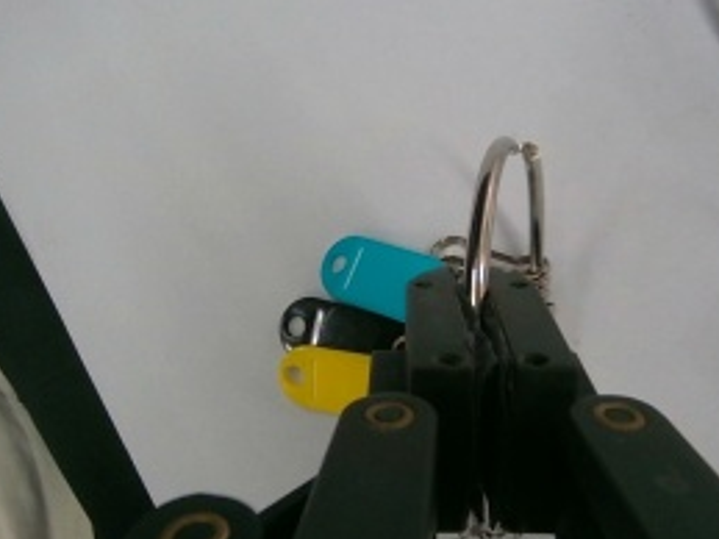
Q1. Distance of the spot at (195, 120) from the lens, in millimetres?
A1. Its depth is about 228 mm.

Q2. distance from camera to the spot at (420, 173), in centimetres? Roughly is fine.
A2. Somewhere near 20 cm.

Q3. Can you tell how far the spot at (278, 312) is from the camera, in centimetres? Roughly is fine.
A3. The depth is 21 cm.

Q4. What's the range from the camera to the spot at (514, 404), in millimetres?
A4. I'd say 78 mm.

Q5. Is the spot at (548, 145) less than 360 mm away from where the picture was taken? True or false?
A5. true

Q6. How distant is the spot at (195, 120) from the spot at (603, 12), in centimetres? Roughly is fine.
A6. approx 14 cm

